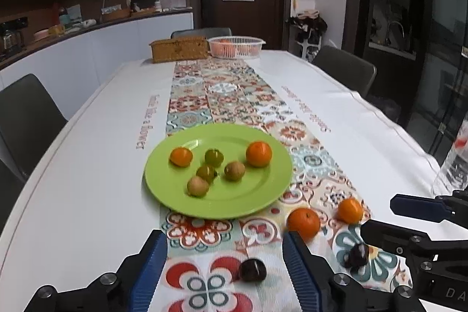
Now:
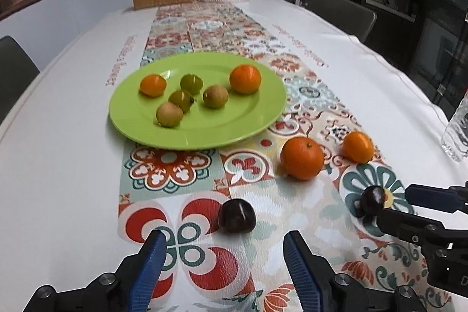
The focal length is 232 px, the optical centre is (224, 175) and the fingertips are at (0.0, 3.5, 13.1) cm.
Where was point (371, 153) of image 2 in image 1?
[361, 215]
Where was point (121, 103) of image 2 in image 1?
[154, 171]
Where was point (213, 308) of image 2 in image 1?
out of view
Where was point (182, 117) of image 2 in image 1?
[208, 189]
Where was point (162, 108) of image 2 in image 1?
[192, 181]
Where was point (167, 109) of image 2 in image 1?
[196, 183]
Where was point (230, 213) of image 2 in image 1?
[247, 267]
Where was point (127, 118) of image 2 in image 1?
[161, 185]
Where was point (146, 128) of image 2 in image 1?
[178, 196]
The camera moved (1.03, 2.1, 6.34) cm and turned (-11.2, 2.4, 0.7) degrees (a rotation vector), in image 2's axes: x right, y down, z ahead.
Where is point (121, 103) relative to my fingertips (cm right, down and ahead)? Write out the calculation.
In image 1: (154, 171)
Lens distortion: too large to triangulate
Depth ≈ 25.2 cm
Right of the camera ≈ -12.6 cm
Down from the camera ≈ -8.7 cm
From the fingertips = (right, down, depth) − fingertips = (-12.6, -8.7, 25.2) − (0.0, 3.5, 13.1) = (-12.6, -12.2, 12.1) cm
If I closed now, would that point be between the fingertips? no
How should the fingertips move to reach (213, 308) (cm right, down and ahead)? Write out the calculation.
In image 1: out of view, so can't triangulate
Depth ≈ 14.0 cm
Right of the camera ≈ -0.8 cm
Down from the camera ≈ 9.1 cm
From the fingertips = (right, down, depth) − fingertips = (-0.8, 9.1, 14.0) − (0.0, 3.5, 13.1) = (-0.8, 5.6, 0.9) cm
If I closed now, would that point be between the fingertips? no
